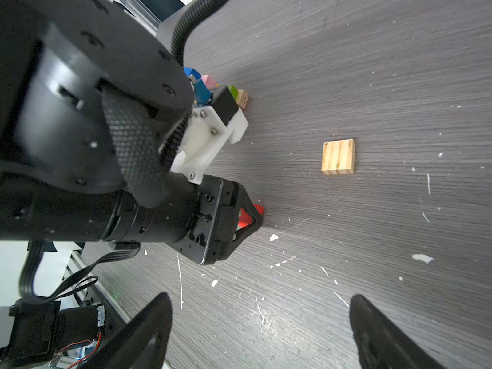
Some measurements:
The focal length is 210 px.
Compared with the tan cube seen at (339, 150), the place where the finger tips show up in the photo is lower.
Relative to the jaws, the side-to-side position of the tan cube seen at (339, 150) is 3 in right.
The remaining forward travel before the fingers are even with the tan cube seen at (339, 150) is 5 in.
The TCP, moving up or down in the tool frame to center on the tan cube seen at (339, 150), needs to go 1 in up.
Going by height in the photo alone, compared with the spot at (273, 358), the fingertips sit higher.
